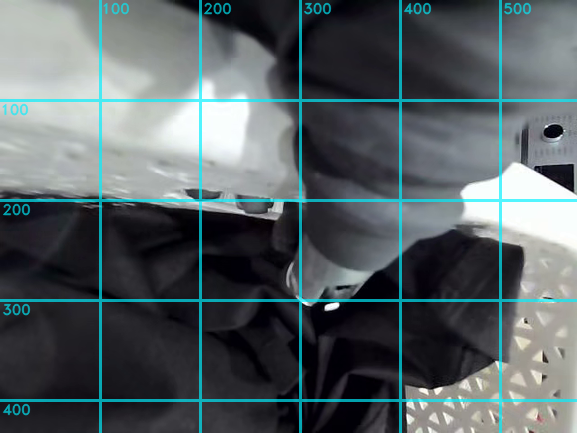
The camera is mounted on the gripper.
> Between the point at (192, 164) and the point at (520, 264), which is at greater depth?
the point at (520, 264)
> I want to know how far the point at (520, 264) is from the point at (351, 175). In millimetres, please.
100 mm
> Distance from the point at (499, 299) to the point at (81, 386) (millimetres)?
193 mm
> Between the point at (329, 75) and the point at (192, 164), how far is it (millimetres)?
37 mm
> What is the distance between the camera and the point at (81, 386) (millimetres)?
130 mm
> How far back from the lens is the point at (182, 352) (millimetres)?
140 mm
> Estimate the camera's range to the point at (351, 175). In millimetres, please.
54 mm
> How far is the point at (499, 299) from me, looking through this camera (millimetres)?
109 mm
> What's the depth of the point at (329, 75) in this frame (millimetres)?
46 mm
